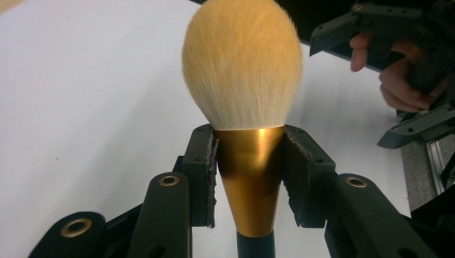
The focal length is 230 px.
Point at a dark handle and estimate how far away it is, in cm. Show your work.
Location: (255, 245)
Edges: (237, 244), (274, 244)
Span in the image = 274 - 237 = 37 px
Actual span ~ 1.4 cm
Distance = focal length * actual span / span in the image = 230 * 1.4 / 37 = 8.7 cm
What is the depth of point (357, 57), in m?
0.205
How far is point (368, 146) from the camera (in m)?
0.278
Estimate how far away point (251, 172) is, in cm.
8.2
